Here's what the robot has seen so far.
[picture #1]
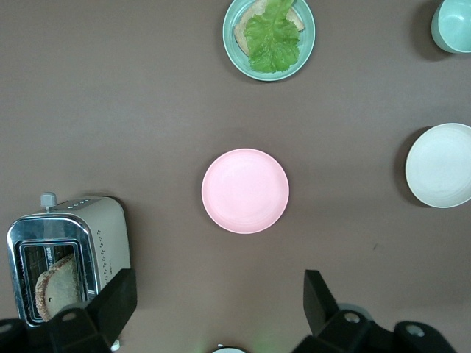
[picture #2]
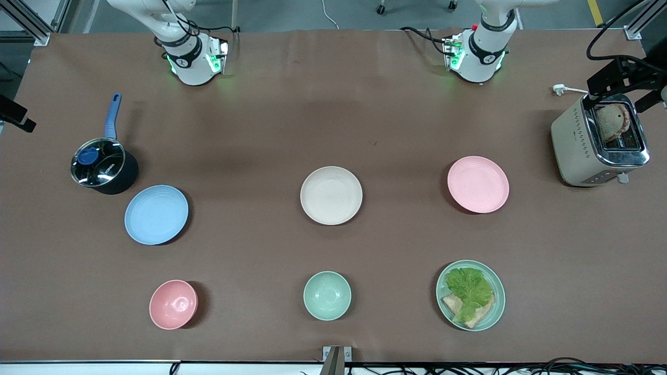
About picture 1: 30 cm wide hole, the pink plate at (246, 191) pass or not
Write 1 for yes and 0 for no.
1
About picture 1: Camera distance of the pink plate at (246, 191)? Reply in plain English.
67.9 cm from the camera.
